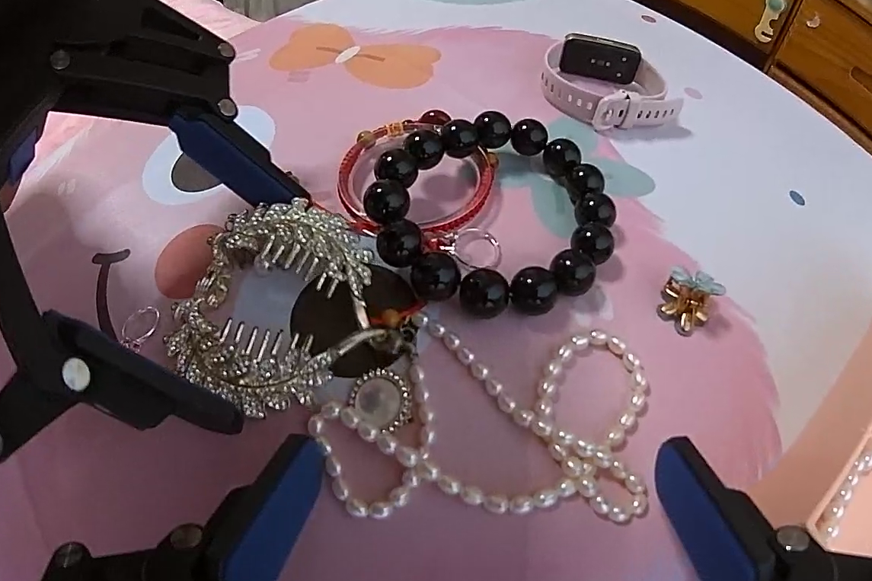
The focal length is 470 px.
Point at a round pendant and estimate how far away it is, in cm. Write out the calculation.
Pixel: (378, 394)
Edge pixels: (364, 419), (404, 379)
Size in pixels = √((404 - 364)² + (419 - 379)²) = 57 px
True size ≈ 1.6 cm
Distance = focal length × true size / size in pixels = 470 × 1.6 / 57 = 13.2 cm
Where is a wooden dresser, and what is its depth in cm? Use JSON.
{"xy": [831, 46], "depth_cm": 47.6}
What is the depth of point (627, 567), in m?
0.111
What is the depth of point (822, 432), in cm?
13.3
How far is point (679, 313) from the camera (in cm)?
15.3
